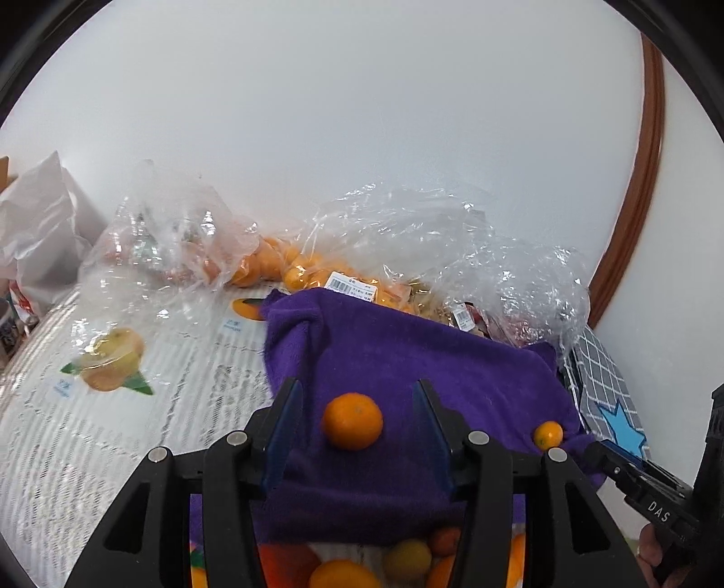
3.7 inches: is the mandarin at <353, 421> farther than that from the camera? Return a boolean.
True
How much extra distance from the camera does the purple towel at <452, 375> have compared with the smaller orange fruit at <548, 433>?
2.9 inches
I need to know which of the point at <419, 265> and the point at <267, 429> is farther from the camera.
The point at <419, 265>
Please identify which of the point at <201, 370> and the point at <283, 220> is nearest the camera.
The point at <201, 370>
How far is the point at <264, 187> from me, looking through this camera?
13.6 inches
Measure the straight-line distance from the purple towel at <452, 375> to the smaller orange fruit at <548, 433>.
5.0 inches
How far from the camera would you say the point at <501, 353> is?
12.6 inches
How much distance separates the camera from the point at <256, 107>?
11.1 inches
